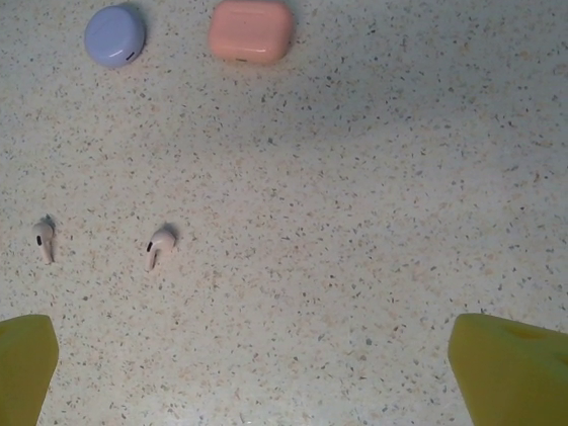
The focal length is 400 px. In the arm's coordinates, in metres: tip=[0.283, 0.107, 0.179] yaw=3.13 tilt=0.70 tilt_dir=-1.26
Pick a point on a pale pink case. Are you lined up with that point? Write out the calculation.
Pale pink case: at (251, 30)
Where the gripper would land if lowered vertically: (319, 292)
Offset right in the image ≈ -0.036 m
Offset up in the image ≈ 0.175 m
Image right, in the arm's axes = (cos(yaw), sin(yaw)) = (cos(3.13), sin(3.13)) = (-1.000, 0.012)
Image up, in the arm's axes = (-sin(yaw), cos(yaw)) = (-0.012, -1.000)
Move = offset right · image right + offset up · image up = -0.036 · (-1.000, 0.012) + 0.175 · (-0.012, -1.000) = (0.034, -0.175) m
Target = tip + move = (0.283, 0.107) + (0.034, -0.175) = (0.317, -0.068) m
Distance to move = √(0.034² + (-0.175)²) = 0.178 m
Lined up (within 0.02 m)? 0.178 ≥ 0.02, so no
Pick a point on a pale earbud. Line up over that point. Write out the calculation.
Pale earbud: at (161, 243)
Where the gripper would land if lowered vertically: (319, 292)
Offset right in the image ≈ -0.106 m
Offset up in the image ≈ 0.033 m
Image right, in the arm's axes = (cos(yaw), sin(yaw)) = (cos(3.13), sin(3.13)) = (-1.000, 0.012)
Image up, in the arm's axes = (-sin(yaw), cos(yaw)) = (-0.012, -1.000)
Move = offset right · image right + offset up · image up = -0.106 · (-1.000, 0.012) + 0.033 · (-0.012, -1.000) = (0.106, -0.034) m
Target = tip + move = (0.283, 0.107) + (0.106, -0.034) = (0.389, 0.073) m
Distance to move = √(0.106² + (-0.034)²) = 0.111 m
Lined up before the move (within 0.02 m)? 0.111 ≥ 0.02, so no
